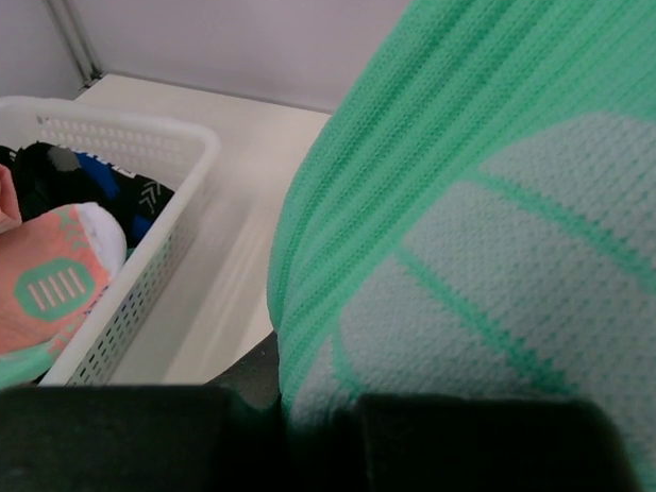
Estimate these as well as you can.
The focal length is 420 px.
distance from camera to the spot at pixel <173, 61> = 64 cm
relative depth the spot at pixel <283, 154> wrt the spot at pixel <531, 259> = 48 cm
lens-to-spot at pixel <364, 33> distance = 53 cm
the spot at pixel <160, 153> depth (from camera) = 41 cm
